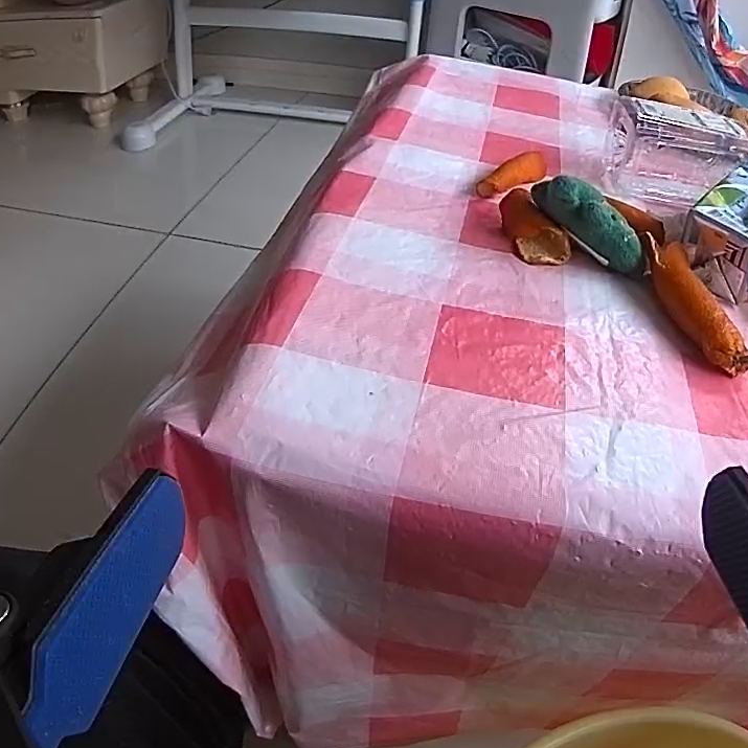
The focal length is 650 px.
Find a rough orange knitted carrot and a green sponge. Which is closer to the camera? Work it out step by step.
Rough orange knitted carrot: pixel (516, 168), depth ≈ 38.0 cm
Green sponge: pixel (568, 201), depth ≈ 31.1 cm
Compare the depths: 31.1 < 38.0
Closer to the camera: green sponge
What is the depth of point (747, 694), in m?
0.268
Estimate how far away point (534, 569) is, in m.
0.204
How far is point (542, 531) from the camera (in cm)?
19.7
